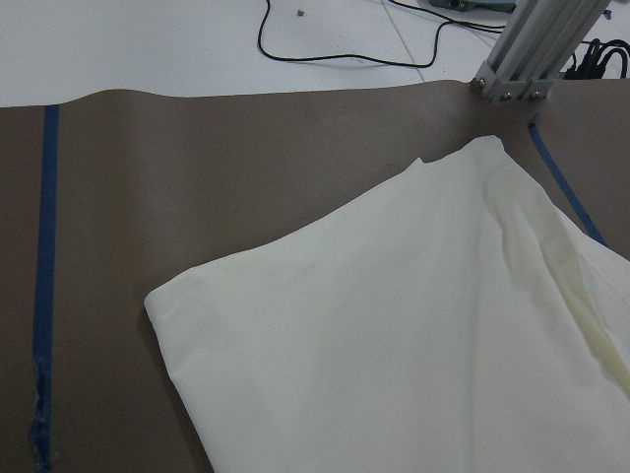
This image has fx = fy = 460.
hey which is further back, the spot at x=619, y=87 or the spot at x=428, y=282 -> My answer is the spot at x=619, y=87.
Distance between the spot at x=571, y=114 and the spot at x=428, y=282 please
Measure in mm. -> roughly 259 millimetres
Please report the distance between the lens and the spot at x=326, y=219. Measure in mm. -> It's roughly 329 millimetres from the lens.
Of the spot at x=210, y=112 and the spot at x=448, y=44, is the latter farther from the camera? Reply YES or NO. -> YES
Which is the more faraway one, the spot at x=571, y=114 or the spot at x=318, y=396? -> The spot at x=571, y=114 is more distant.
In three-dimensional space, how far apart are the spot at x=448, y=44 and the spot at x=318, y=396, in mm? -> Around 568 millimetres, point to point.
Determine the distance from the spot at x=210, y=112 to the spot at x=326, y=219. Measure in mm. -> ~132 millimetres
